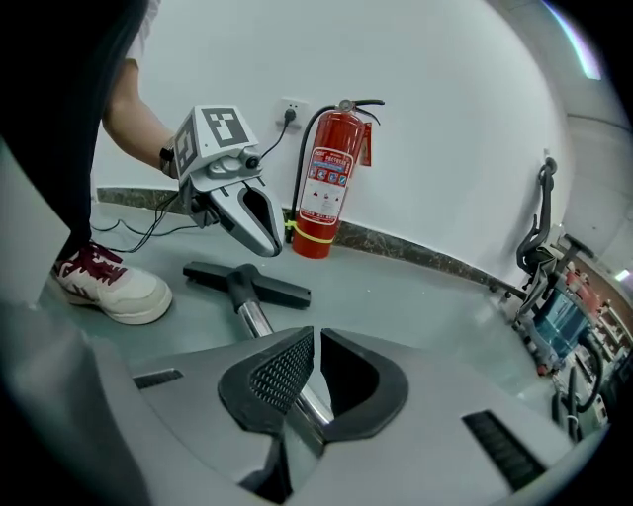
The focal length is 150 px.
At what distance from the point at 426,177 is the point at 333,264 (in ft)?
1.68

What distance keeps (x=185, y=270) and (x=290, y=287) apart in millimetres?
218

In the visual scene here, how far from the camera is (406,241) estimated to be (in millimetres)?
607

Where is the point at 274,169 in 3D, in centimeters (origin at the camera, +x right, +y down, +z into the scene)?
(-14.7, -28.6, 45.0)

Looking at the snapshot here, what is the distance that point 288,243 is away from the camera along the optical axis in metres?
0.51

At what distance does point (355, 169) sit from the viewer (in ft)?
1.54

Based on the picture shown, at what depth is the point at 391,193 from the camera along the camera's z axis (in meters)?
0.51

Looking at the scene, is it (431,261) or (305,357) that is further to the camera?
(431,261)

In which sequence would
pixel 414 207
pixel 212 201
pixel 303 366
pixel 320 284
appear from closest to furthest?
pixel 303 366, pixel 212 201, pixel 320 284, pixel 414 207

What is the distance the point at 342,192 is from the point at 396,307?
34.3 centimetres

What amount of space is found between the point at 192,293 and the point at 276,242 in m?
0.21

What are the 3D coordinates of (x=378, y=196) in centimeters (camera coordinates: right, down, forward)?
(22.6, -22.0, 51.8)

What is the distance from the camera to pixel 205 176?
0.14m

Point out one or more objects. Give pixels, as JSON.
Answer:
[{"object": "nozzle", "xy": [248, 282]}]

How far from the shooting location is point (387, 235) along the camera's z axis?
1.931ft

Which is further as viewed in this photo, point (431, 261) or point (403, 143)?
point (431, 261)

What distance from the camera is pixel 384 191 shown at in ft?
1.67

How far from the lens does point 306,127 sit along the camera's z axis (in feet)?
1.18
